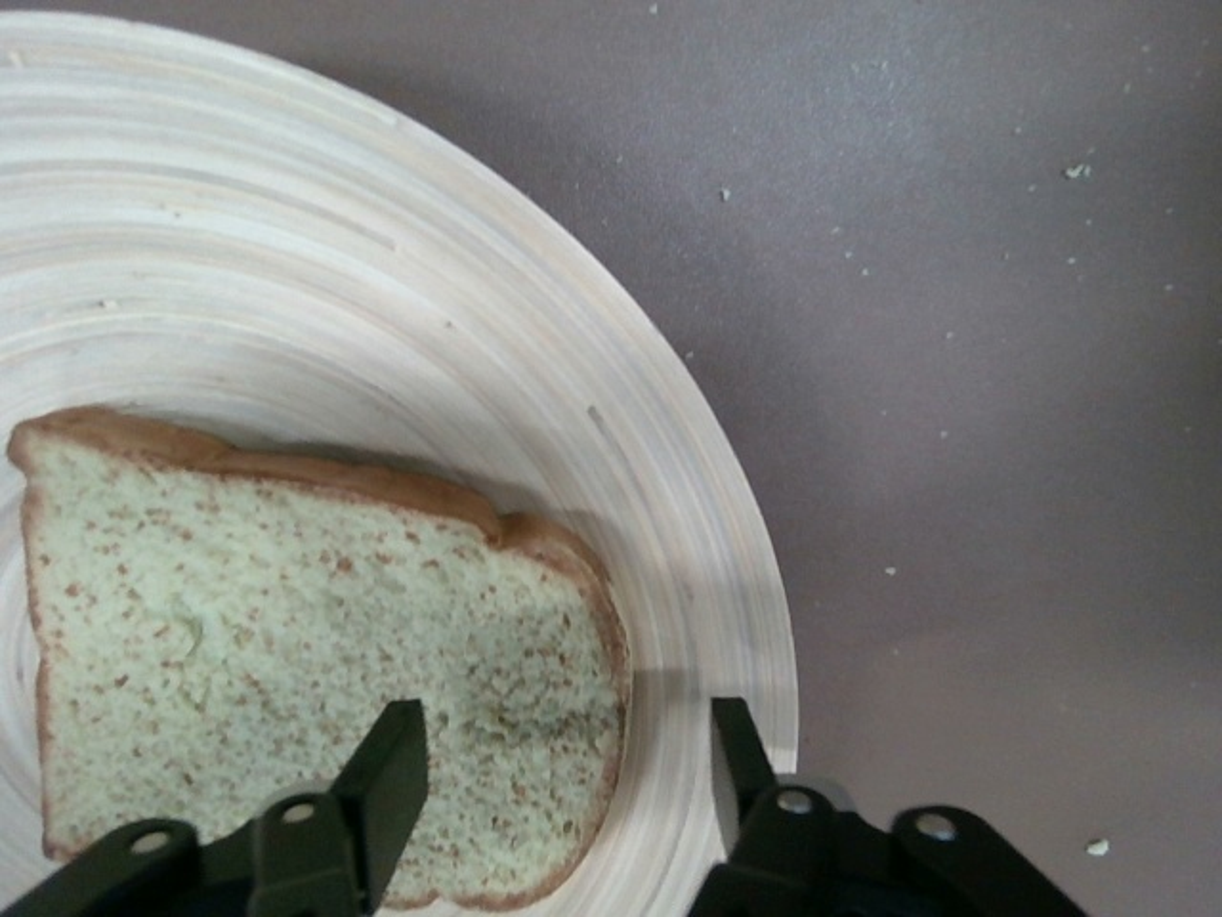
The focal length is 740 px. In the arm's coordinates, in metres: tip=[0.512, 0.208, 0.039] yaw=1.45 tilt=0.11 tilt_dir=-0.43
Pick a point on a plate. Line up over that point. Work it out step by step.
Plate: at (249, 253)
Going straight down, the gripper lands at: (567, 729)
Offset right in the image ≈ -0.065 m
Offset up in the image ≈ 0.104 m
Image right, in the arm's axes = (cos(yaw), sin(yaw)) = (cos(1.45), sin(1.45)) = (0.121, 0.993)
Image up, in the arm's axes = (-sin(yaw), cos(yaw)) = (-0.993, 0.121)
Move = offset right · image right + offset up · image up = -0.065 · (0.121, 0.993) + 0.104 · (-0.993, 0.121) = (-0.111, -0.052) m
New position = tip + move = (0.512, 0.208) + (-0.111, -0.052) = (0.401, 0.156) m
Length of the move = √((-0.111)² + (-0.052)²) = 0.123 m
Lined up before moving (within 0.02 m)? 0.123 ≥ 0.02, so no
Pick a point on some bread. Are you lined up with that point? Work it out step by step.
Bread: at (235, 602)
Going straight down, the gripper lands at: (567, 729)
Offset right in the image ≈ -0.074 m
Offset up in the image ≈ 0.028 m
Image right, in the arm's axes = (cos(yaw), sin(yaw)) = (cos(1.45), sin(1.45)) = (0.121, 0.993)
Image up, in the arm's axes = (-sin(yaw), cos(yaw)) = (-0.993, 0.121)
Move = offset right · image right + offset up · image up = -0.074 · (0.121, 0.993) + 0.028 · (-0.993, 0.121) = (-0.037, -0.070) m
New position = tip + move = (0.512, 0.208) + (-0.037, -0.070) = (0.475, 0.138) m
Length of the move = √((-0.037)² + (-0.070)²) = 0.079 m
Lined up (within 0.02 m)? 0.079 ≥ 0.02, so no
